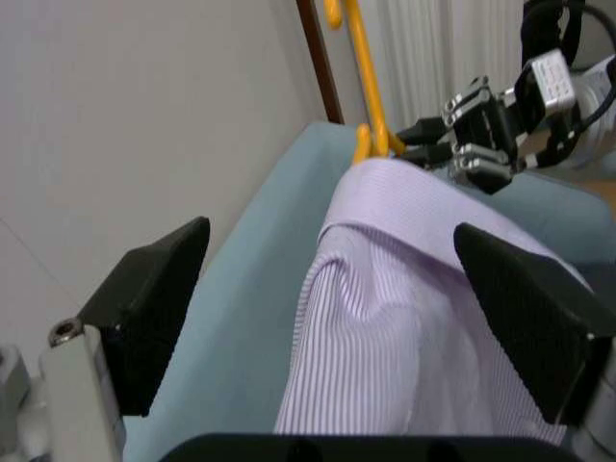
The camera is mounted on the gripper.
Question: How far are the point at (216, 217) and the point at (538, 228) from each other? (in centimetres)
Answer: about 71.7 cm

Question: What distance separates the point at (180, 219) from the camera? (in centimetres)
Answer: about 64.6 cm

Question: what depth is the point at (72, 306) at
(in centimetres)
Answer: about 47.9 cm

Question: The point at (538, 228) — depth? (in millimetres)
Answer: about 676 mm

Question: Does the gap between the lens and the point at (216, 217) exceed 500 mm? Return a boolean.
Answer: true

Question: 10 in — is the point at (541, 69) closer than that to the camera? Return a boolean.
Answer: false

